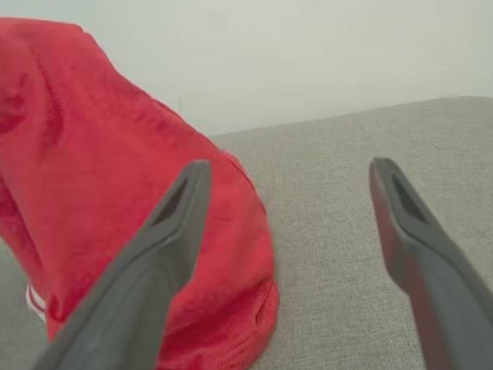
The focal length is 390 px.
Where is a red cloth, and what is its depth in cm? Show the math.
Location: (90, 147)
Opposite edges: (27, 275), (167, 109)
Span in pixels = √((167 − 27)² + (275 − 109)²) = 217 px
Real span ≈ 13.1 cm
Depth = focal length × real span / span in pixels = 390 × 13.1 / 217 = 23.5 cm
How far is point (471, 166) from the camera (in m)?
0.38
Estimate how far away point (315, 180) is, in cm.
38.3
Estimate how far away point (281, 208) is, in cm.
34.9
